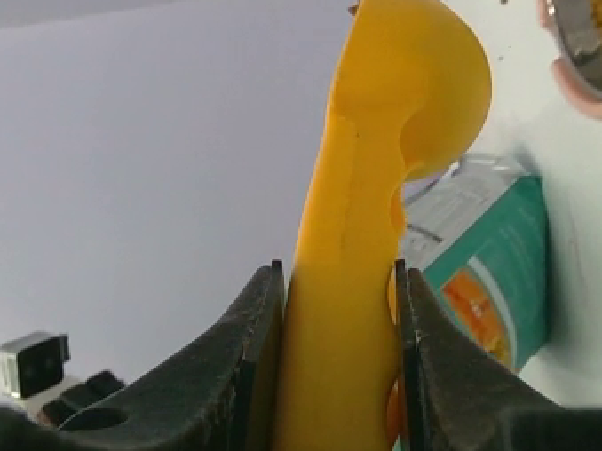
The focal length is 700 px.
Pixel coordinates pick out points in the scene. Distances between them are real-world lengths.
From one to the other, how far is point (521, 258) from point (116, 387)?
13.72 inches

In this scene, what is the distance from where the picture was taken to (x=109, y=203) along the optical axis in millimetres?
992

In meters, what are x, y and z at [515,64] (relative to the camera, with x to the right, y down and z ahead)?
(0.198, -0.148, 0.619)

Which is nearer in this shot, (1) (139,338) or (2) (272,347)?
(2) (272,347)

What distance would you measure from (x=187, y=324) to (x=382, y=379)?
0.897 m

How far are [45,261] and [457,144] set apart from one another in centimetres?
87.7

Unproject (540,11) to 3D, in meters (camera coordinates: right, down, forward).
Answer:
(0.151, -0.135, 0.419)

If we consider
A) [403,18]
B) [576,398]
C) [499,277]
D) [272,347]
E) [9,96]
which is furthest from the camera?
[9,96]

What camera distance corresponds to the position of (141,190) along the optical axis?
99.3cm

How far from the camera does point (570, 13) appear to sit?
404mm

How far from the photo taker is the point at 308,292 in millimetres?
136

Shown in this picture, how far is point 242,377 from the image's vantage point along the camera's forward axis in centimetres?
9.1

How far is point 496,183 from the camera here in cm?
57.8

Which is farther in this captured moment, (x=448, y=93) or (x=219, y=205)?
(x=219, y=205)

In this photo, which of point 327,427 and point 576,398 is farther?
point 576,398

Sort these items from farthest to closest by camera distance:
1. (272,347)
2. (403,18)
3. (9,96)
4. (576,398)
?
(9,96), (576,398), (403,18), (272,347)

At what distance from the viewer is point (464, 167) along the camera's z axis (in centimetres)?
59.4

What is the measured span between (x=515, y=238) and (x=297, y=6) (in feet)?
1.864

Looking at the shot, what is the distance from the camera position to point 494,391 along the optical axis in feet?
0.262

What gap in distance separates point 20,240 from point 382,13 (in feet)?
2.923

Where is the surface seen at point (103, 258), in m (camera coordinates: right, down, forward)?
(-0.268, 0.044, 0.992)

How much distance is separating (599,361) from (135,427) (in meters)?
0.540

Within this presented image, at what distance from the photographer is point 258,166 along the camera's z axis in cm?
99.6
